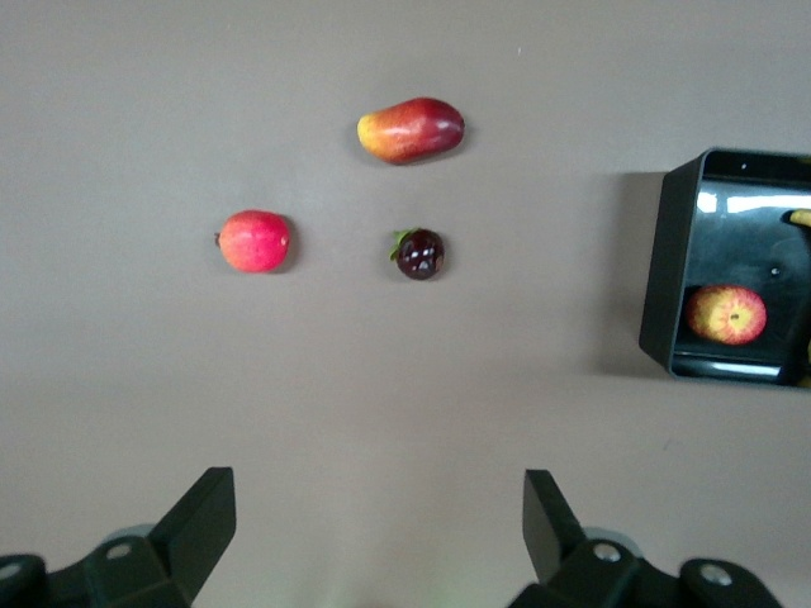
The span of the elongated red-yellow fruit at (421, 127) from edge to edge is 0.063 meters.
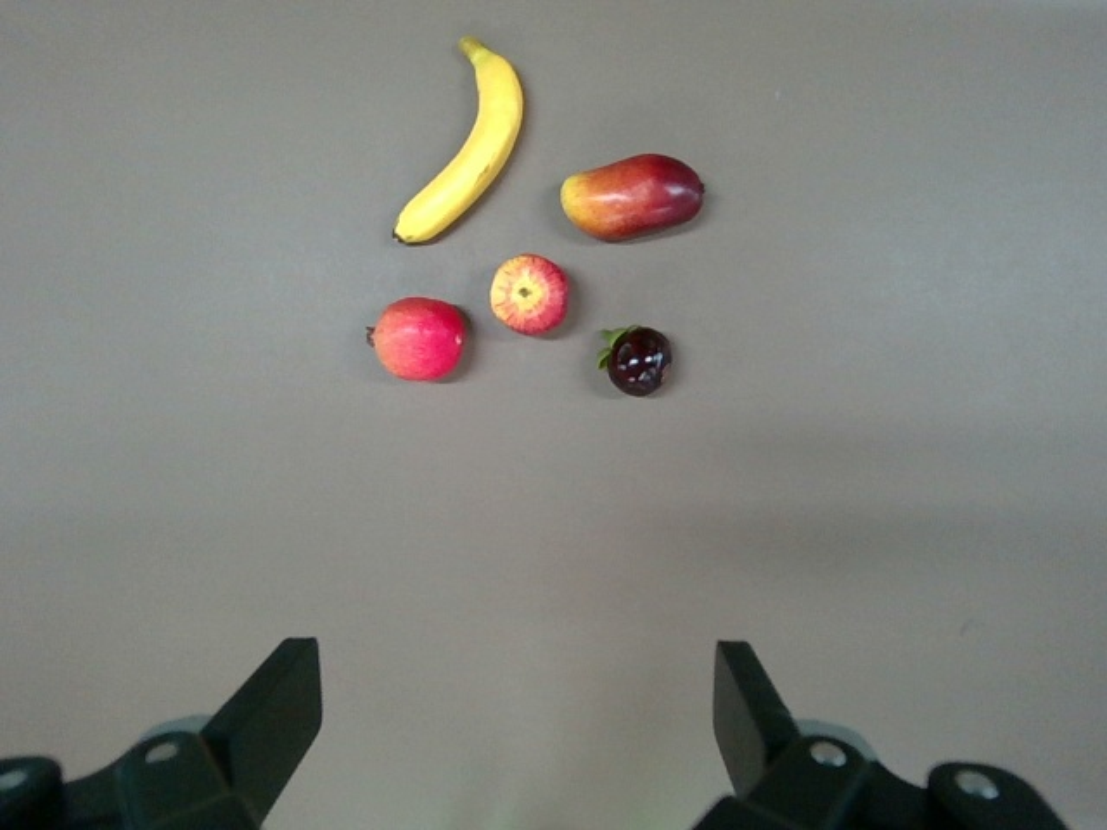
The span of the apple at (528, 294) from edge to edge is 0.065 meters.
